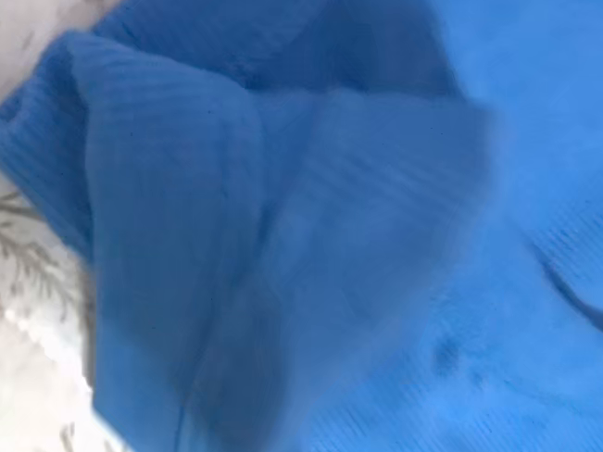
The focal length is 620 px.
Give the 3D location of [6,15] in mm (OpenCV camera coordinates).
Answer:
(-43, -29, 82)

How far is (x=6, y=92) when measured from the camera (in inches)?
3.37

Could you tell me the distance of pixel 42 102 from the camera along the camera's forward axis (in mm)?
88

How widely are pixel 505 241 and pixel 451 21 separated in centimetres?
4.4

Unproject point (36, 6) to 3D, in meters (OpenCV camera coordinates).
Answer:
(-0.039, -0.030, 0.083)

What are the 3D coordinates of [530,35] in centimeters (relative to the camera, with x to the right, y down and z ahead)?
(4.0, -3.3, 12.4)

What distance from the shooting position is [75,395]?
0.113m

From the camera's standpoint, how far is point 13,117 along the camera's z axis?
87mm

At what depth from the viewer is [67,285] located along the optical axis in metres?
0.104

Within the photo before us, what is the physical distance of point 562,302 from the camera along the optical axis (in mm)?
150

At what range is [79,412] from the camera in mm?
115

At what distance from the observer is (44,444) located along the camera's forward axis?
0.373ft

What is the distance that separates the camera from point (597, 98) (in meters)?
0.137
